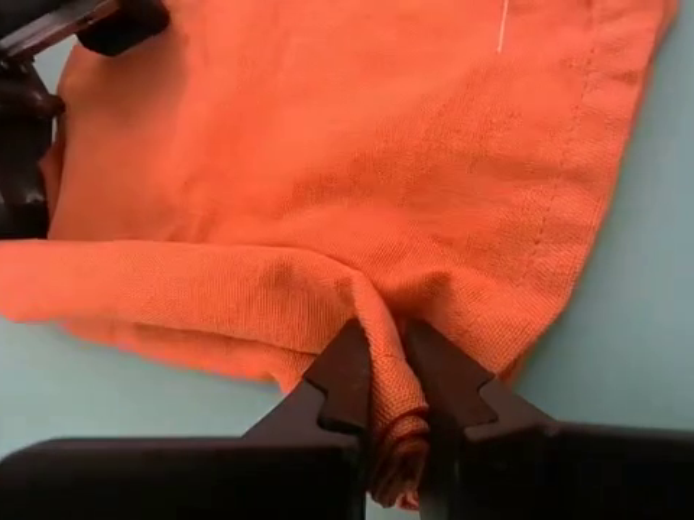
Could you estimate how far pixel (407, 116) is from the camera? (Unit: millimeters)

Roughly 137 mm

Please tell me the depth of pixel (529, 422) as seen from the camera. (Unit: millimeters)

Roughly 61 mm

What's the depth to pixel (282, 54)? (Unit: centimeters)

Roughly 17.0 cm

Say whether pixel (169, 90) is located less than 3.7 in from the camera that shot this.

Nope

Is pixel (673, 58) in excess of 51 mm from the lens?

Yep

